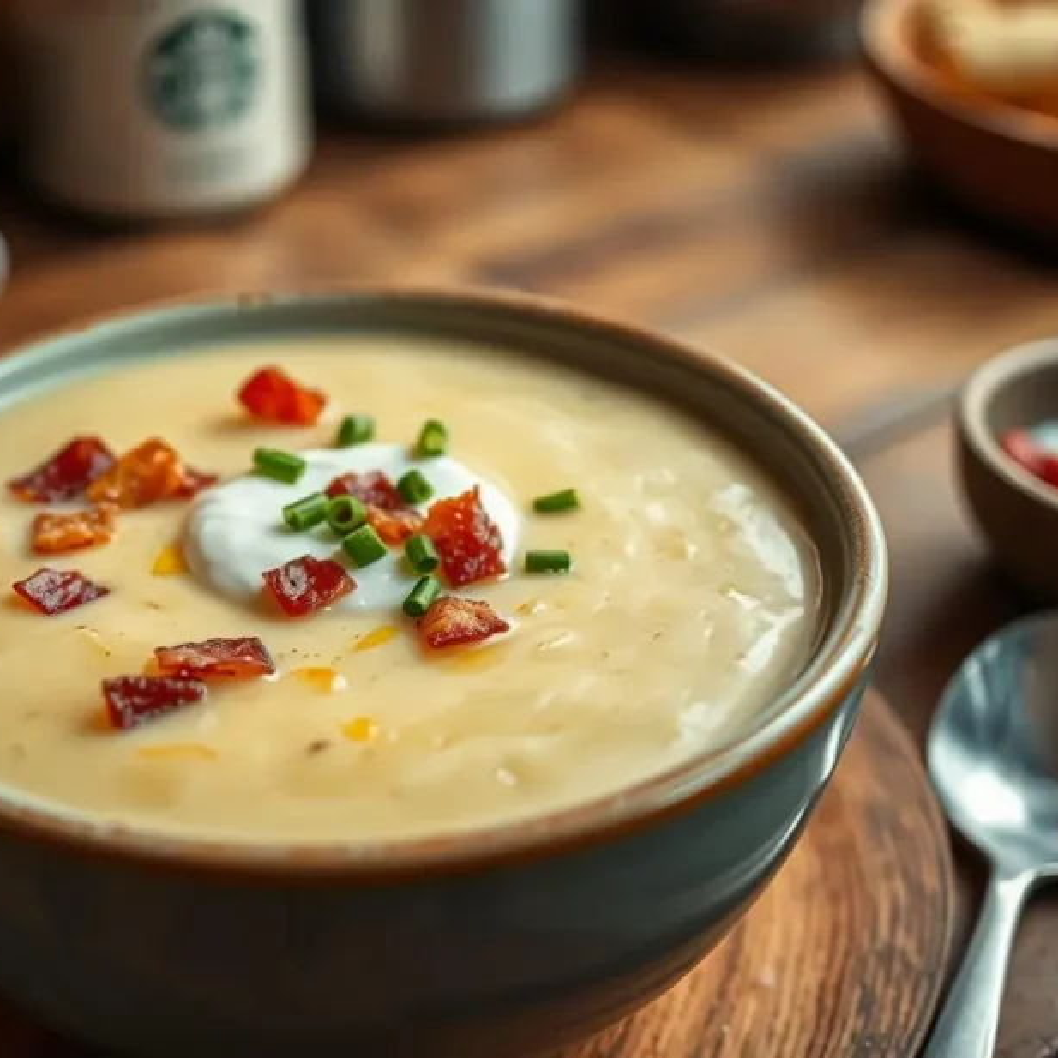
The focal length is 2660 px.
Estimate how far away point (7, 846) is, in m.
0.337
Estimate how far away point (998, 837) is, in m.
0.422
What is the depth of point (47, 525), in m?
0.412
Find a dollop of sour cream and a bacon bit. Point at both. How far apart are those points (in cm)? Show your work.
Dollop of sour cream: at (264, 537), depth ≈ 40.3 cm
Bacon bit: at (146, 479), depth ≈ 42.3 cm
Offset across the image ≈ 2.1 cm
Depth offset = 42.3 − 40.3 = 2.0 cm
Straight-line distance = √(offset across the image² + depth offset²) = √(2.1² + 2.0²) = 2.9 cm
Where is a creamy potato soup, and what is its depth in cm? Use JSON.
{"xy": [270, 618], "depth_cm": 39.1}
